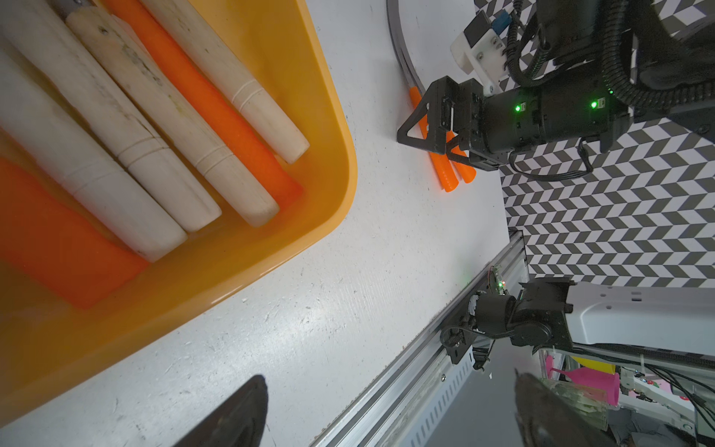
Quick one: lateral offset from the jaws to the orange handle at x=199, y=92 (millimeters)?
107 mm left
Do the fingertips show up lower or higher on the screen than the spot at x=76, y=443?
higher
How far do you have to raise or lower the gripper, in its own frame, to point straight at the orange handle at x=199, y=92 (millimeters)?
92 mm up
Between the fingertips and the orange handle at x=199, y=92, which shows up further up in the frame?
the orange handle at x=199, y=92
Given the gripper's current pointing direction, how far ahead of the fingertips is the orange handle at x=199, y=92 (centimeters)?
~11.4 cm
